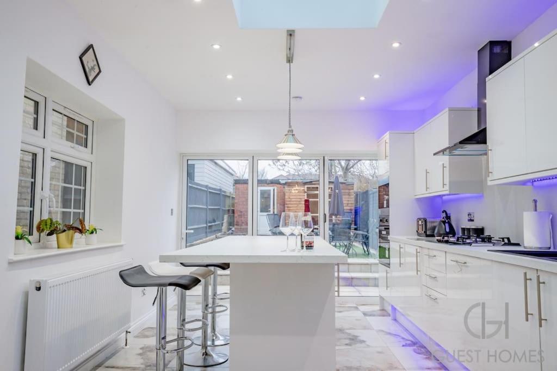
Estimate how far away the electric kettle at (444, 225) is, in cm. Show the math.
Endpoints: (445, 209), (445, 237)
True size ≈ 28.9 cm
Size in the image = 237 − 209 = 28 px
Focal length ≈ 380 px
Distance = focal length × true size ÷ size in the image = 380 × 28.9 ÷ 28 = 392.2 cm
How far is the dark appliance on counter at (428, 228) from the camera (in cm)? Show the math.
Endpoints: (416, 222), (440, 222)
True size ≈ 26.8 cm
Size in the image = 440 − 416 = 24 px
Distance = focal length × true size ÷ size in the image = 380 × 26.8 ÷ 24 = 424.3 cm
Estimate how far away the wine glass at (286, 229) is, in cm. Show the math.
Endpoints: (292, 213), (285, 251)
True size ≈ 22.9 cm
Size in the image = √((292 − 285)² + (251 − 213)²) = 39 px
Distance = focal length × true size ÷ size in the image = 380 × 22.9 ÷ 39 = 223.1 cm
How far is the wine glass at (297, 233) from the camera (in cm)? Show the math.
Endpoints: (296, 212), (296, 250)
True size ≈ 22.4 cm
Size in the image = 250 − 212 = 38 px
Distance = focal length × true size ÷ size in the image = 380 × 22.4 ÷ 38 = 224.0 cm
